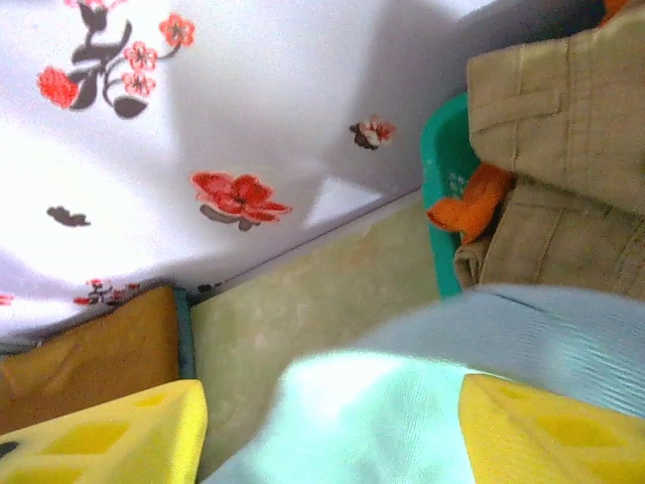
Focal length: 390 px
the spot at x=412, y=189–the spot at x=432, y=161 distance (cm)	13.3
the spot at x=70, y=228–the spot at x=135, y=460 distance (cm)	43.1
the spot at x=250, y=328–the spot at x=288, y=340 distance (cm)	6.8
the spot at x=288, y=340 depth from viewpoint (cm)	46.5
distance from camera to the spot at x=412, y=189 (cm)	42.7
estimated depth of the spot at x=135, y=460 (cm)	6.3
